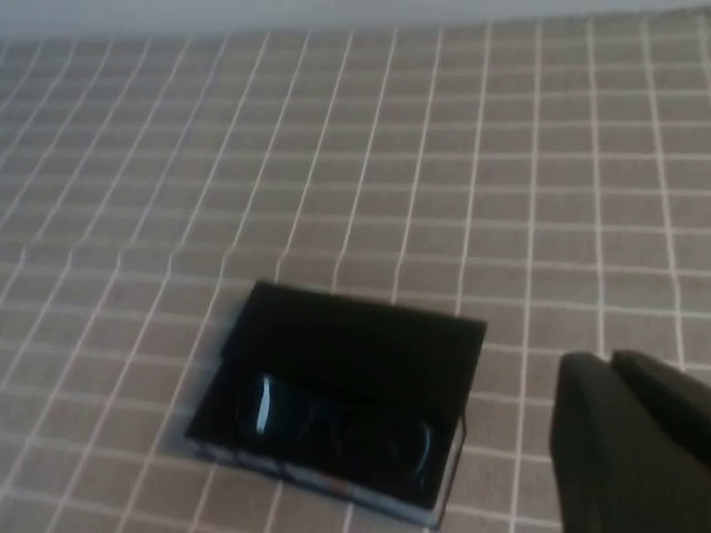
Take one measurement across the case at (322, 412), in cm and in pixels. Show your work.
Physical size ≈ 12.8 cm
Endpoints: (300, 485), (358, 297)
Size in the image = √((358 - 300)² + (485 - 297)²) = 197 px
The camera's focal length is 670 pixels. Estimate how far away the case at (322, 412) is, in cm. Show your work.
Depth = focal length · physical size / size in the image = 670 · 12.8 / 197 = 43.5 cm
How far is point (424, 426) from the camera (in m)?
0.394
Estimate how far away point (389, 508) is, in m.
0.389
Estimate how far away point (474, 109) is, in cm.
60.9
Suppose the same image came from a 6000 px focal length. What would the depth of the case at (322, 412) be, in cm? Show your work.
Depth = focal length · physical size / size in the image = 6000 · 12.8 / 197 = 389.8 cm
